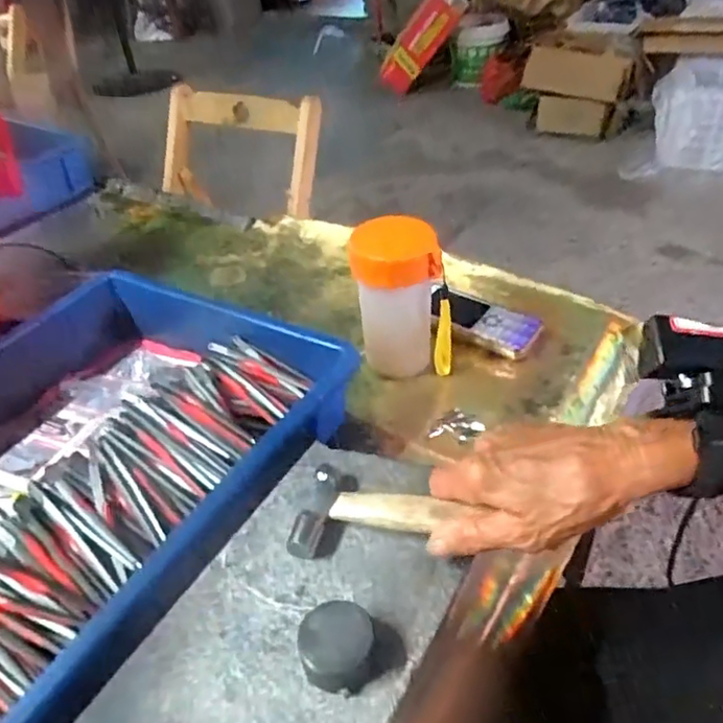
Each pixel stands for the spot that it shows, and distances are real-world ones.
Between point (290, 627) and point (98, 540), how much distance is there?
13.5 cm

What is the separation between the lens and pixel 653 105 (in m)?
2.127

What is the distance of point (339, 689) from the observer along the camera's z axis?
0.316 metres

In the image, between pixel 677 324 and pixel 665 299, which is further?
pixel 665 299

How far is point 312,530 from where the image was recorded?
0.378 m

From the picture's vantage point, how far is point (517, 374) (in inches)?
22.33

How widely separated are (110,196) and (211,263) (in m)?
0.232

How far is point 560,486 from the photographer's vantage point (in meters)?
0.317

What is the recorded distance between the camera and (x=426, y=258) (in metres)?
0.496

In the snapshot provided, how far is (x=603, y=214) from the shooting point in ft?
5.787

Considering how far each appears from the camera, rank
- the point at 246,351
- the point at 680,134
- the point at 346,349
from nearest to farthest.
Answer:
the point at 346,349, the point at 246,351, the point at 680,134

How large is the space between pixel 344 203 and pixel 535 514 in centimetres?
143.3

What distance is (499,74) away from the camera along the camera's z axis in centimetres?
240.6

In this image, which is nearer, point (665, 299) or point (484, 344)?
point (484, 344)

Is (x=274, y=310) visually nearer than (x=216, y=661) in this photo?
No

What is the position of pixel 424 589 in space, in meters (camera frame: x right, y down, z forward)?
(0.035, 0.126, 0.357)

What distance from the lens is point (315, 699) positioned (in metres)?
0.314

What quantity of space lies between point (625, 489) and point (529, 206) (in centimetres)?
157.4

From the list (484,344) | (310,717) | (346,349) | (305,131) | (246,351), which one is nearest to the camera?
(310,717)

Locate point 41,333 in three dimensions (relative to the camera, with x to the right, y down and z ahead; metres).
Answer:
(-0.284, -0.025, 0.567)

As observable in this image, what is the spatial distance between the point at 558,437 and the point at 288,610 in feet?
0.567

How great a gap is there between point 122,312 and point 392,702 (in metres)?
0.428

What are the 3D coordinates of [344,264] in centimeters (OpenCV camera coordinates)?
(-2.0, -11.0, 72.5)
